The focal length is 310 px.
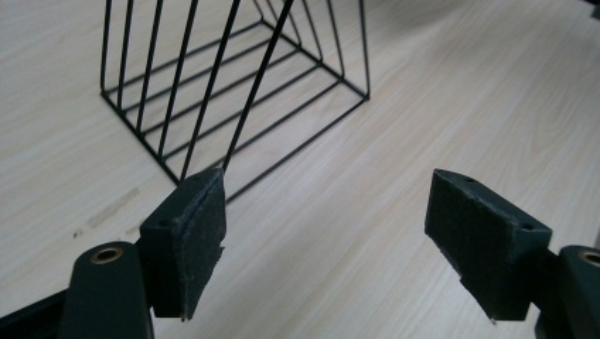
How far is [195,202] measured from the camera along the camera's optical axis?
0.075 meters

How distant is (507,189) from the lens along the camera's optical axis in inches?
10.42

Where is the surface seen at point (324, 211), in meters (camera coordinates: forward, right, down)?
(0.237, 0.020, 0.033)

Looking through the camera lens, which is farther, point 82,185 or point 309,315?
point 82,185

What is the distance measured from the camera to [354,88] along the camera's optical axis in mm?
309

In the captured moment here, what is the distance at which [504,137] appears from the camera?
29.8 centimetres

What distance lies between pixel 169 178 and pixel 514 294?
0.227m

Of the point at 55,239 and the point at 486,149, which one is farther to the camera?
the point at 486,149

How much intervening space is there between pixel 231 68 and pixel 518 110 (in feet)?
0.995

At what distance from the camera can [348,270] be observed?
215mm

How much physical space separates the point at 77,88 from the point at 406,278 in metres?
0.323

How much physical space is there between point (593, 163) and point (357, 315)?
280 mm

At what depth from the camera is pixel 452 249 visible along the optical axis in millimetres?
89

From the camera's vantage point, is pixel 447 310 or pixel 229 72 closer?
pixel 447 310

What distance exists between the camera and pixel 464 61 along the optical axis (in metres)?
0.356

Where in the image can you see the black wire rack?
(234, 78)

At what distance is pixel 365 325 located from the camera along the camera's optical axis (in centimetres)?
19.7

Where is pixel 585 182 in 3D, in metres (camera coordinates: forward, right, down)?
(0.277, 0.261, 0.013)
